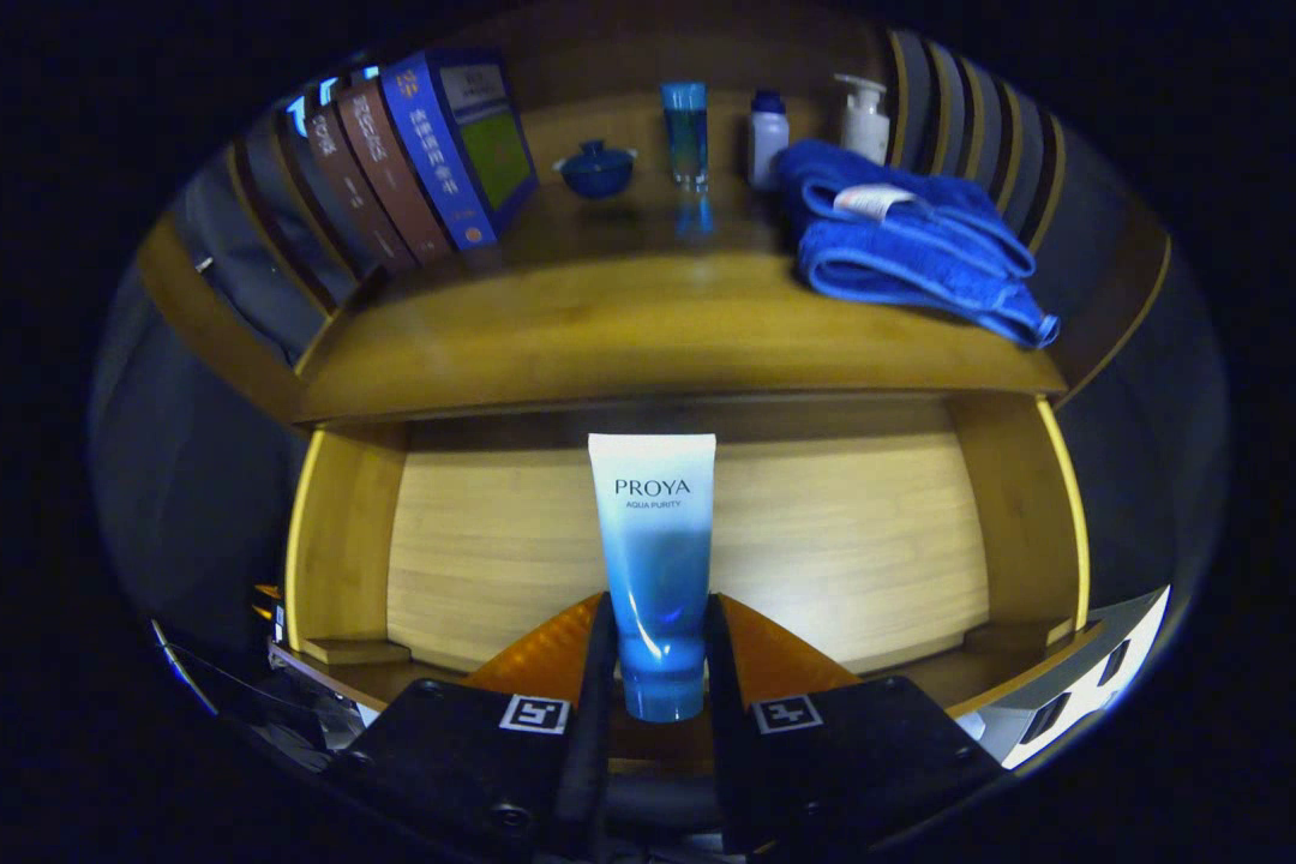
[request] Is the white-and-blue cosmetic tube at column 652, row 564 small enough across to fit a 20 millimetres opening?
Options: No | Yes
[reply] No
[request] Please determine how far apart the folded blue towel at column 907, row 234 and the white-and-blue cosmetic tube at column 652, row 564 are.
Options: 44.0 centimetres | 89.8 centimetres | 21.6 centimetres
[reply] 21.6 centimetres
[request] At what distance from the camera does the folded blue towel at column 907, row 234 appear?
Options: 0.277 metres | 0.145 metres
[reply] 0.145 metres
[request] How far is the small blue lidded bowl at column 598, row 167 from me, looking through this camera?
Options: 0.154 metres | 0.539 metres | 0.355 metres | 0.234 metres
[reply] 0.234 metres
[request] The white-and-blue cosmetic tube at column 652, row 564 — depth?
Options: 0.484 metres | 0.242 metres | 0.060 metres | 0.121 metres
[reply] 0.121 metres
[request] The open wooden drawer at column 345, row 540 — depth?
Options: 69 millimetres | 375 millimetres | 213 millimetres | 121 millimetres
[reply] 213 millimetres
